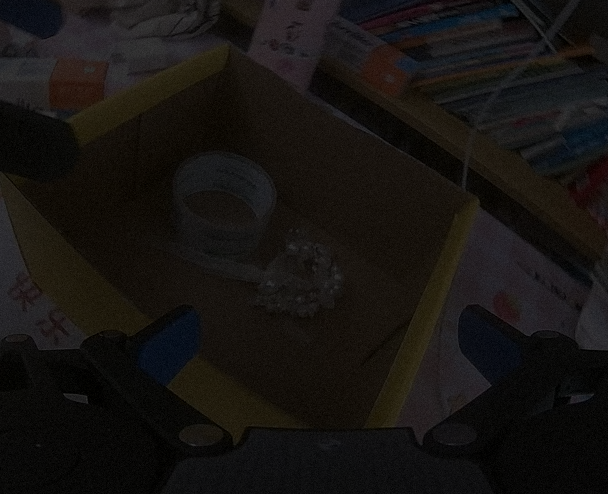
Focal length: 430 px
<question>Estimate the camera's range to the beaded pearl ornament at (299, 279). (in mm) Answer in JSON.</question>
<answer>{"result_mm": 331}</answer>
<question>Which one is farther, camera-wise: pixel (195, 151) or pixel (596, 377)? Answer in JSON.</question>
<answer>{"result": "pixel (195, 151)"}</answer>
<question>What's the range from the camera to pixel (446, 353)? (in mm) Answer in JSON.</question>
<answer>{"result_mm": 351}</answer>
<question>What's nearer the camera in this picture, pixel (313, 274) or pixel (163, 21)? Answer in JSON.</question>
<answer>{"result": "pixel (313, 274)"}</answer>
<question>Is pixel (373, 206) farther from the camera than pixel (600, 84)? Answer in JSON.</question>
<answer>{"result": false}</answer>
